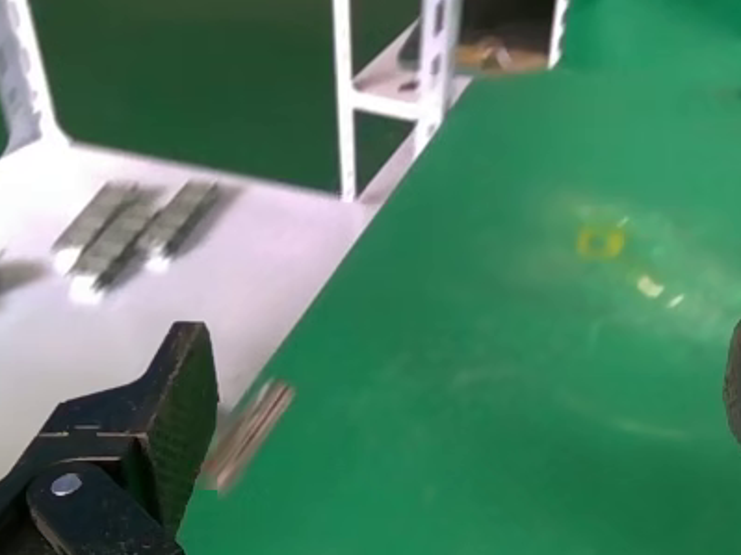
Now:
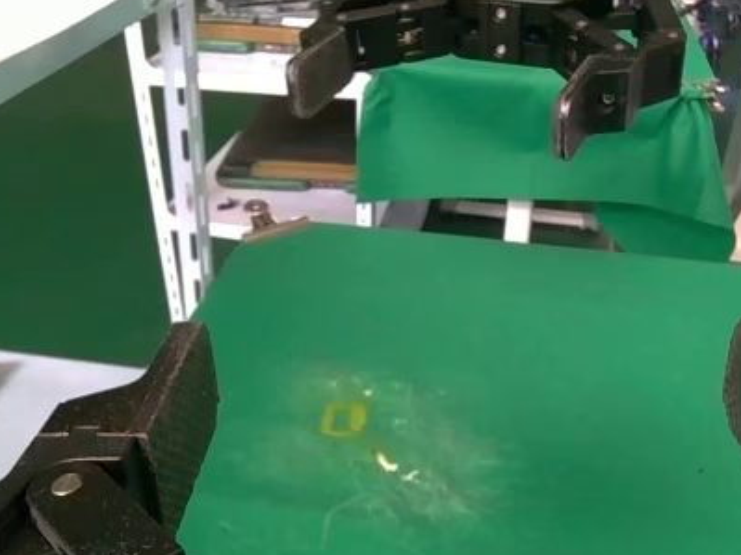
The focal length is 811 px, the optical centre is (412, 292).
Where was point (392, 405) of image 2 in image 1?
[651, 234]
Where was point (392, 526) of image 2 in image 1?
[661, 343]
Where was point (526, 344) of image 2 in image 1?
out of view
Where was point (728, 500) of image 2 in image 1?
out of view
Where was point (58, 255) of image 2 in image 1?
[236, 133]
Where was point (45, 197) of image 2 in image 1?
[225, 79]
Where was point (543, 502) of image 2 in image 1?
out of view
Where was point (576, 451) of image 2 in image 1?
out of view
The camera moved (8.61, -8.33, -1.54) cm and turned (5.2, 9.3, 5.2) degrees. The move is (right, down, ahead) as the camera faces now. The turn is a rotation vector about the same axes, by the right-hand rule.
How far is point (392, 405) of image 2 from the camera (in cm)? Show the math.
Same point in image 1: (651, 234)
Lens distortion: small
Without the rotation = (651, 234) rotated by (-5.2, -9.3, -5.2) degrees = (510, 294)
Parallax in x = 510 - 392 = 118 px
Pixels from centre = 510 - 412 = 98 px
Depth = (focal length * move right - pixels from centre * move ahead) / parallax = (811 * 8.61 - 98 * (-1.54)) / 118 = (6982.71 - (-150.92)) / 118 = 7133.63 / 118 = 60.5 cm
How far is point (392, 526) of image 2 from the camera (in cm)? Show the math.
Same point in image 1: (661, 343)
Lens distortion: small
Without the rotation = (661, 343) rotated by (-5.2, -9.3, -5.2) degrees = (531, 398)
Parallax in x = 531 - 392 = 139 px
Pixels from centre = 531 - 412 = 119 px
Depth = (focal length * move right - pixels from centre * move ahead) / parallax = (811 * 8.61 - 119 * (-1.54)) / 139 = (6982.71 - (-183.26)) / 139 = 7165.97 / 139 = 51.6 cm
